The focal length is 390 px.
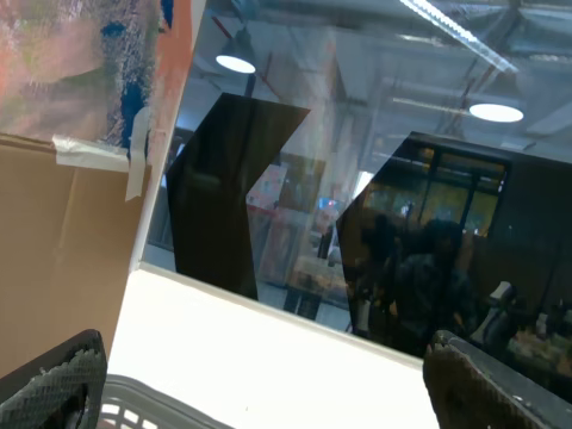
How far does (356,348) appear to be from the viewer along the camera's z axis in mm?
763

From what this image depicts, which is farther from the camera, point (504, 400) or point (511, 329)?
point (511, 329)

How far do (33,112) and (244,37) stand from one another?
47.8 cm

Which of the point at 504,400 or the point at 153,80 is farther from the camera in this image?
the point at 153,80

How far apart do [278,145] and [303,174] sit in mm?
83

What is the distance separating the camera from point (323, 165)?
812 mm

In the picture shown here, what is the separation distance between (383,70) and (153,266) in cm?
65.8

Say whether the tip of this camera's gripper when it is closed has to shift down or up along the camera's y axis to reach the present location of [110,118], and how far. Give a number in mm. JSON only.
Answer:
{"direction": "up", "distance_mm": 209}

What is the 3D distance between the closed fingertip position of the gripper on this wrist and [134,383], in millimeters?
582

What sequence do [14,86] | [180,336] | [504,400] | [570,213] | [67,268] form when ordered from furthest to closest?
[180,336], [570,213], [67,268], [14,86], [504,400]

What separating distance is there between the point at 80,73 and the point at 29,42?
9.7cm

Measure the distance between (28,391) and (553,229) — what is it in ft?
2.798

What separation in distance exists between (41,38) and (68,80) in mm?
72

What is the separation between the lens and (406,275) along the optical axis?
2.555 feet

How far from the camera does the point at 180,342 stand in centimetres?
84.8

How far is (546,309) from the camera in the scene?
732 mm

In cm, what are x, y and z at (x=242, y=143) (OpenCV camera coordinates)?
(-9.7, -15.6, 85.1)

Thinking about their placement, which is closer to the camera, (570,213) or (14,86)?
(14,86)

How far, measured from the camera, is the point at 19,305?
58.9 cm

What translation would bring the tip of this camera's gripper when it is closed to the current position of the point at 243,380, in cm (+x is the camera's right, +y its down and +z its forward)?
(-8.3, 31.7, 71.4)

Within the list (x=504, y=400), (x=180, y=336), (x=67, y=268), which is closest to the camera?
(x=504, y=400)

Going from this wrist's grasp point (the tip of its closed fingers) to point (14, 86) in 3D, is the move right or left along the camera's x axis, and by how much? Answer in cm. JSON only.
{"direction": "left", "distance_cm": 36.2}

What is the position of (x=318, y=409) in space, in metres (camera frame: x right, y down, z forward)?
(0.064, 0.387, 0.768)

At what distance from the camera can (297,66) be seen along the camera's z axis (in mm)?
820

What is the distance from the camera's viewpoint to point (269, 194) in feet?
2.748

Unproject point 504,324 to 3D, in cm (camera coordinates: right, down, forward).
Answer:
(40.8, 20.7, 74.4)

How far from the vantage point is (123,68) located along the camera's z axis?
687 millimetres
